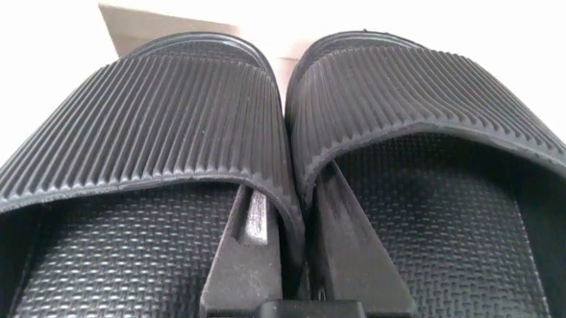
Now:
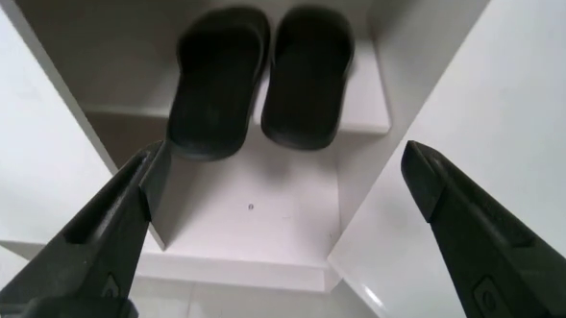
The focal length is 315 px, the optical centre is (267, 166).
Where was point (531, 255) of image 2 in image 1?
on the gripper
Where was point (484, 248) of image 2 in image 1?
on the gripper
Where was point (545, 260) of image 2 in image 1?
on the gripper
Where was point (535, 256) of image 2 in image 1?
on the gripper
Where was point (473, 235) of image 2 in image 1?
on the gripper
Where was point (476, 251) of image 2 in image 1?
on the gripper
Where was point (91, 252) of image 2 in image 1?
on the gripper
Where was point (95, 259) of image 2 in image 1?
on the gripper
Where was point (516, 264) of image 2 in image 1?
on the gripper
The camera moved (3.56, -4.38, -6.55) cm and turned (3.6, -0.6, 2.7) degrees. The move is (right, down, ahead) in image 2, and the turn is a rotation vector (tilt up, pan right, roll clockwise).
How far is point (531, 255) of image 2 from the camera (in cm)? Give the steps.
Same point in image 1: it moves with the camera, so can't triangulate
Depth ≈ 7.2 cm
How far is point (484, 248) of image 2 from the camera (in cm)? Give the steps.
Same point in image 1: it moves with the camera, so can't triangulate
Depth ≈ 7.9 cm
